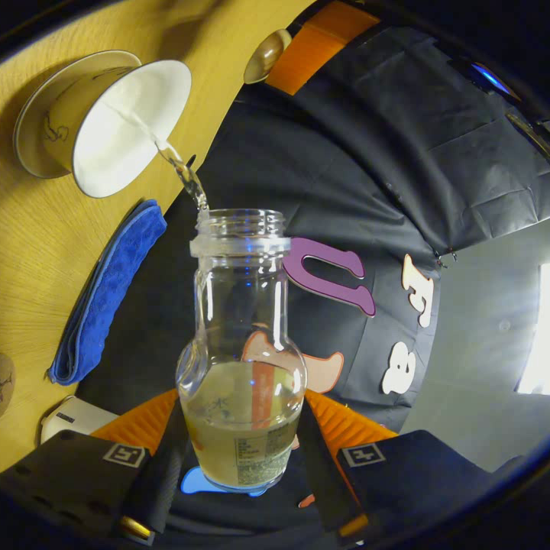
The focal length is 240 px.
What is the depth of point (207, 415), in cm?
9.2
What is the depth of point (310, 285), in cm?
66.0
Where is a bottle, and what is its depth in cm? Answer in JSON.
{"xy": [240, 363], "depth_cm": 9.4}
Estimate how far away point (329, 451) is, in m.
0.072
